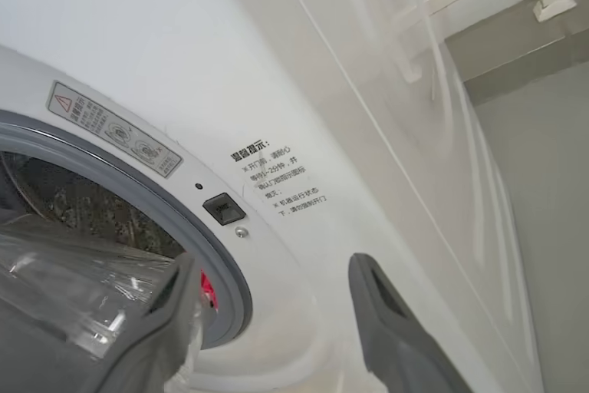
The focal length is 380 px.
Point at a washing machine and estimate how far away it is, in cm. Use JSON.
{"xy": [182, 64], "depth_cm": 15.8}
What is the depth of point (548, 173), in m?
0.669
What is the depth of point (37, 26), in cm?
16.5
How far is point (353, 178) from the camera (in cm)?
18.0
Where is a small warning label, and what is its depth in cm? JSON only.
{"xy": [69, 104], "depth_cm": 22.0}
